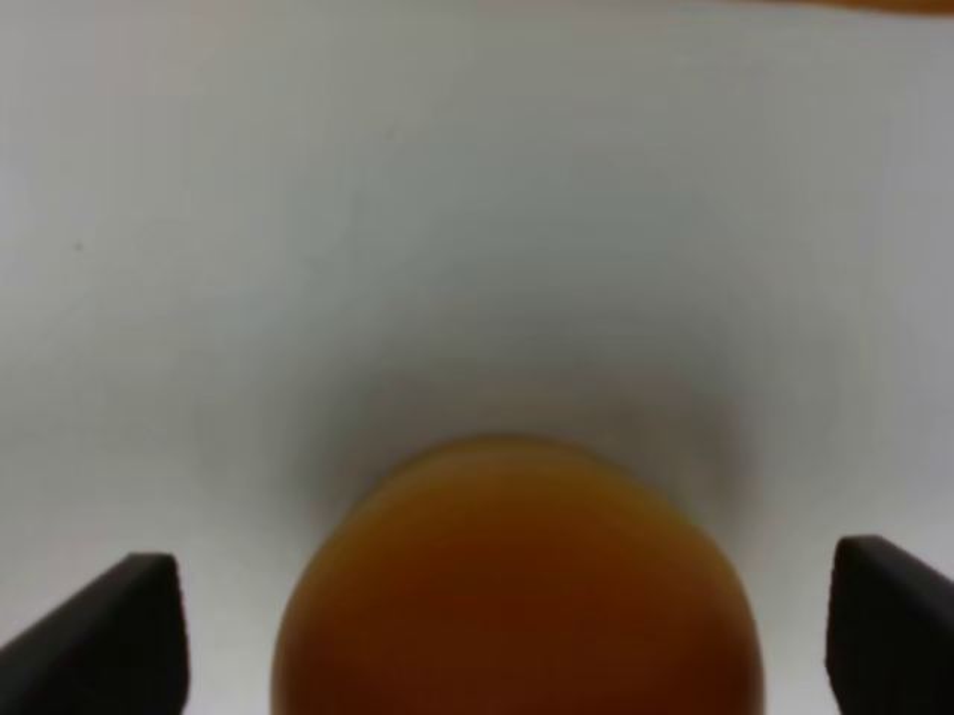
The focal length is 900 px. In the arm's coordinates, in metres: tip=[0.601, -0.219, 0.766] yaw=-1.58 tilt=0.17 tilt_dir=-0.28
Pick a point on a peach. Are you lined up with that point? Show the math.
Peach: pixel (520, 586)
Spot straight below the gripper: (509, 594)
Error right in the picture ≈ 0.000 m
Error up in the picture ≈ 0.007 m
Picture right, in the arm's axes = (cos(yaw), sin(yaw)) = (cos(-1.58), sin(-1.58)) = (-0.009, -1.000)
Picture up, in the arm's axes = (-sin(yaw), cos(yaw)) = (1.000, -0.009)
Move = error right * picture right + error up * picture up = 0.000 * (-0.009, -1.000) + 0.007 * (1.000, -0.009) = (0.007, 0.000) m
New position = tip + move = (0.601, -0.219) + (0.007, 0.000) = (0.608, -0.219) m
Length of the move = sqrt(0.007^2 + 0.000^2) = 0.007 m
Lined up (within 0.02 m)? 0.007 < 0.02, so yes
